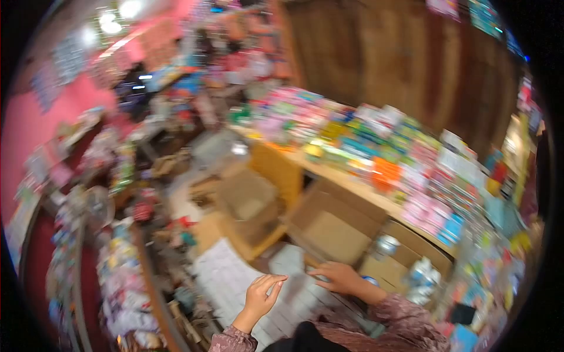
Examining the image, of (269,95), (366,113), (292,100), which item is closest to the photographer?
(366,113)

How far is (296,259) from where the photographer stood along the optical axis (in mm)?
1395

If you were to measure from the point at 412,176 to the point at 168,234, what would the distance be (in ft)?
6.416

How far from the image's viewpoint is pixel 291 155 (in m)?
0.941

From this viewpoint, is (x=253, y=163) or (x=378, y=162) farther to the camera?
(x=253, y=163)

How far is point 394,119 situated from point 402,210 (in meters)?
0.491

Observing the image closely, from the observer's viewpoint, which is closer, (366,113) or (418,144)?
(418,144)

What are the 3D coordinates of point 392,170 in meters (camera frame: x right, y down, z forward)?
(0.507, -0.021, 0.657)

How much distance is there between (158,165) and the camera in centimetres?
227.0

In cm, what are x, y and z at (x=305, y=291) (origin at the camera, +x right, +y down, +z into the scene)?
(23.9, 90.0, 117.7)

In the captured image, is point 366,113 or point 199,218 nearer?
point 366,113

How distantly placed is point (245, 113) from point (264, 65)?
0.425 m

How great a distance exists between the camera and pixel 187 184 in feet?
6.912

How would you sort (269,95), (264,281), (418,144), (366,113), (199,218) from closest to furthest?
(264,281), (418,144), (366,113), (269,95), (199,218)

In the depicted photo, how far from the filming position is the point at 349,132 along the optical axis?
2.846ft

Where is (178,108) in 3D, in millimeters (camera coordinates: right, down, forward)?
(-1036, -726, 1649)

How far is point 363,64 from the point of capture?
2036 millimetres

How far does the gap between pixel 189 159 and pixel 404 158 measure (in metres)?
2.451

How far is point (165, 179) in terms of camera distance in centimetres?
220.1

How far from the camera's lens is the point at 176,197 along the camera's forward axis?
208.8 centimetres

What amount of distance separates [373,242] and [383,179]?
29.5cm

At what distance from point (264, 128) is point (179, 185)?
1619mm

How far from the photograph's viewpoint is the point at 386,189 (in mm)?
642
